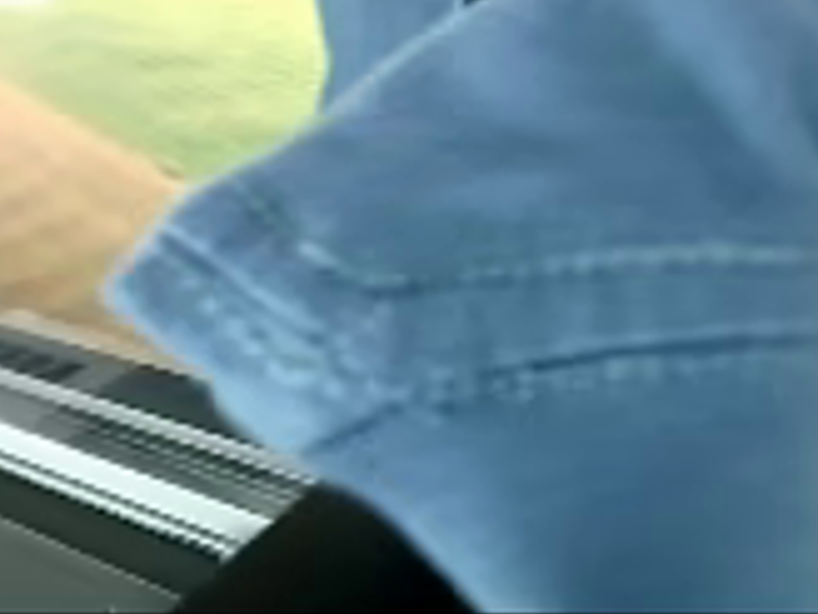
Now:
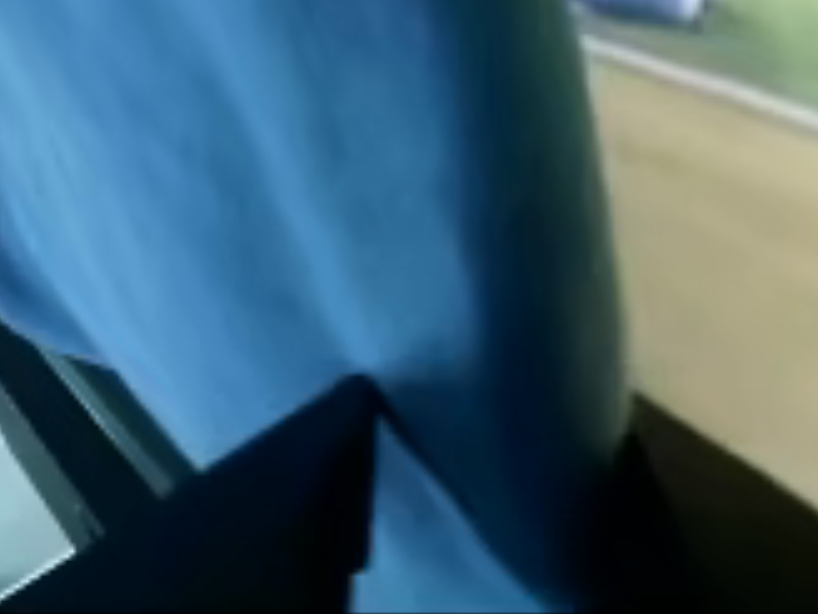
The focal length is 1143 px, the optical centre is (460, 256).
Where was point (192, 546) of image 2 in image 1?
on the gripper
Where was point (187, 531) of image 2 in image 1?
on the gripper
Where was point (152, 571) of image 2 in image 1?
on the gripper
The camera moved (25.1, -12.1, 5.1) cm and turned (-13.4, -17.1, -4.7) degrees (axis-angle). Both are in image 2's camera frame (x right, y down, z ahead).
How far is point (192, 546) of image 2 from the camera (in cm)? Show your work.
Match in image 1: it moves with the camera, so can't triangulate
Depth by eye ≈ 13.1 cm
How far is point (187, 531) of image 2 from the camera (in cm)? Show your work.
Match in image 1: it moves with the camera, so can't triangulate
Depth by eye ≈ 13.4 cm
